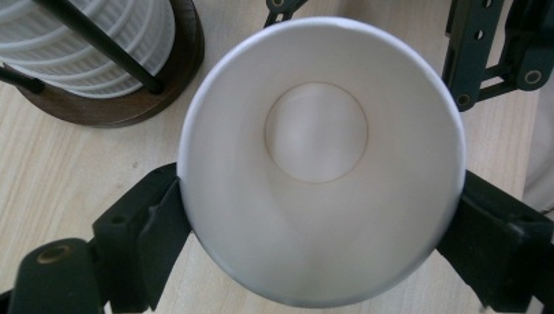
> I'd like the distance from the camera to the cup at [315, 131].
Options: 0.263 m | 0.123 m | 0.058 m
0.123 m
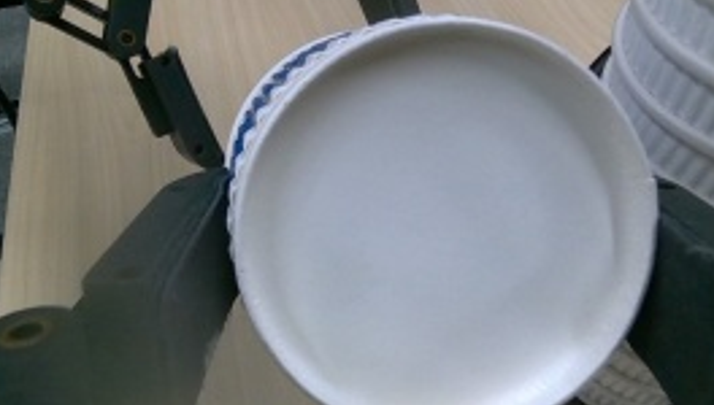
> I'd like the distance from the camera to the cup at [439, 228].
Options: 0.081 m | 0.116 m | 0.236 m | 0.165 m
0.081 m
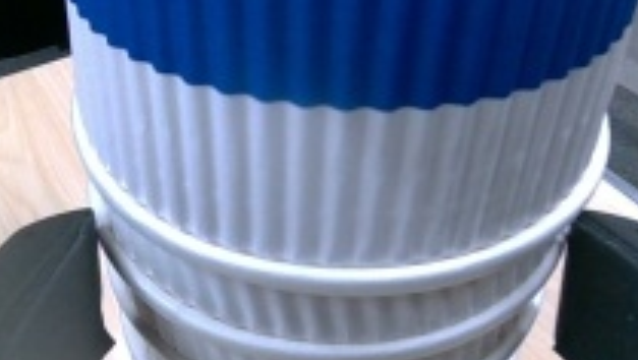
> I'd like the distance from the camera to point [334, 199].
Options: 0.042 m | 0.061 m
0.061 m
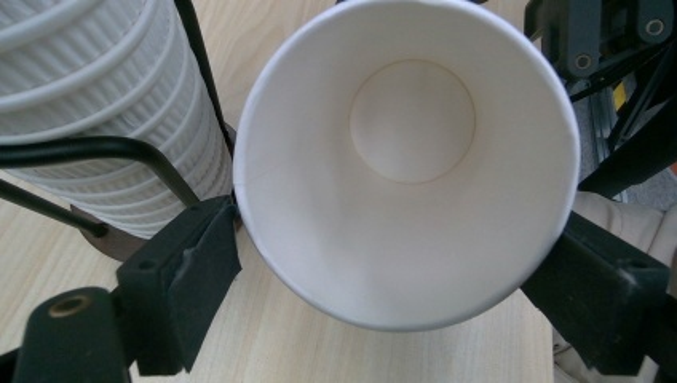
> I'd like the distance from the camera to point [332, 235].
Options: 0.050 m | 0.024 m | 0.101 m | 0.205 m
0.101 m
